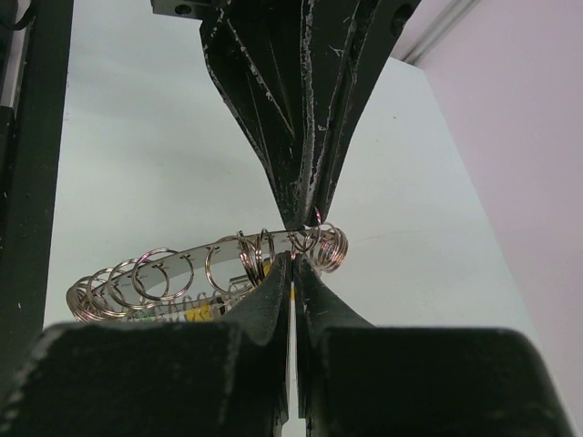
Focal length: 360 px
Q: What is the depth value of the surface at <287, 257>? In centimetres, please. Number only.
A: 13.8
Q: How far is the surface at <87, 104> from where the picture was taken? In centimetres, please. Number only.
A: 38.2
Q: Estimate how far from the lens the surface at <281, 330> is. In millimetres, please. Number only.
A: 76
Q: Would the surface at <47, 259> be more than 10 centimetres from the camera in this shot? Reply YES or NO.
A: YES
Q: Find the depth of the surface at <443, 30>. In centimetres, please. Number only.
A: 77.1
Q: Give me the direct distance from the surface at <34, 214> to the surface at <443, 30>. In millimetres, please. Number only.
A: 829
